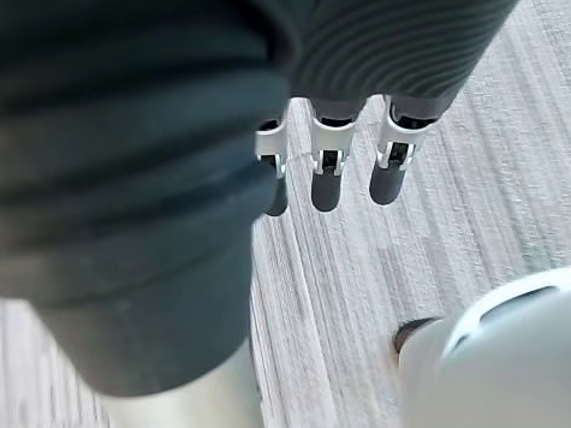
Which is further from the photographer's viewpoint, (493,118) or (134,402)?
(493,118)

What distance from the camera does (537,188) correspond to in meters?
0.481

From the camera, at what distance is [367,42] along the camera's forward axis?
75 mm

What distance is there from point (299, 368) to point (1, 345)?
916 millimetres

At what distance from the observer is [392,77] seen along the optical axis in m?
0.087

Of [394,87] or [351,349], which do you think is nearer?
[394,87]

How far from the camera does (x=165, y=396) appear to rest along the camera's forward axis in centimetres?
6.6

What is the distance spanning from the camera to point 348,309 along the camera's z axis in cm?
56.1

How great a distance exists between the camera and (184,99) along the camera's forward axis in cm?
5.5

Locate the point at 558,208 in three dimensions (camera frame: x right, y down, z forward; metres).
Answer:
(0.365, -0.007, 0.466)

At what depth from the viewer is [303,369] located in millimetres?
577

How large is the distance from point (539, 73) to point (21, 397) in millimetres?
1307

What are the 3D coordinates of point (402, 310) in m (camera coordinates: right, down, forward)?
(0.176, 0.145, 0.524)

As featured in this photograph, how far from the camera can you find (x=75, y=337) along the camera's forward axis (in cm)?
6.2

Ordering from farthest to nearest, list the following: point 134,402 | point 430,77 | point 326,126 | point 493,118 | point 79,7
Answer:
point 493,118
point 326,126
point 430,77
point 134,402
point 79,7

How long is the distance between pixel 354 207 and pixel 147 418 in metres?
0.541

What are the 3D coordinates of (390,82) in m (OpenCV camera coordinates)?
(0.025, -0.031, 0.088)

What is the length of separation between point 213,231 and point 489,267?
20.55 inches

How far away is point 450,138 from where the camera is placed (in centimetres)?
54.3

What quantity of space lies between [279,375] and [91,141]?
2.013 feet

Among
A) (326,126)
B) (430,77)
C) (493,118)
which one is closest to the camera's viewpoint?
(430,77)

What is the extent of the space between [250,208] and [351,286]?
1.713 feet

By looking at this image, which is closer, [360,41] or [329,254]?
[360,41]
